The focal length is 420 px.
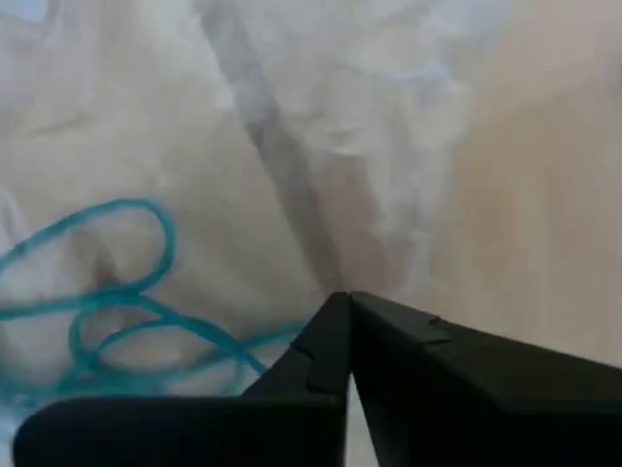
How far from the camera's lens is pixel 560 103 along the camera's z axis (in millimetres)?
117

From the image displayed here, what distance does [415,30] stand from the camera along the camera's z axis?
11.0 centimetres

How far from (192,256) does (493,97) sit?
0.09 metres

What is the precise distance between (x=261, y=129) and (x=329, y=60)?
0.03m

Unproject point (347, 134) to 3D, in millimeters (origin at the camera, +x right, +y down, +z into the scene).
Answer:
(10, -26, 112)

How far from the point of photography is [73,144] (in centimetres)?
10.5

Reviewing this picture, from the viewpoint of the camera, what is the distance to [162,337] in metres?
0.11

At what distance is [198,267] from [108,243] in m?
0.02

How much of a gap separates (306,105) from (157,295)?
6.4 cm

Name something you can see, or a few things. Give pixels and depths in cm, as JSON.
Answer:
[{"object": "teal bag", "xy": [86, 299], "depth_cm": 11.1}]

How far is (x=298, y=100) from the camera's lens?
0.11m

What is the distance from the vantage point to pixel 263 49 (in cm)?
10.7

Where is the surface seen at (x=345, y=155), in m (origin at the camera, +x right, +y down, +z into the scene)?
(0.009, -0.021, 0.113)

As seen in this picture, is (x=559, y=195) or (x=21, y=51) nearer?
(x=21, y=51)

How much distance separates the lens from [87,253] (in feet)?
0.36

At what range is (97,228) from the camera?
109mm
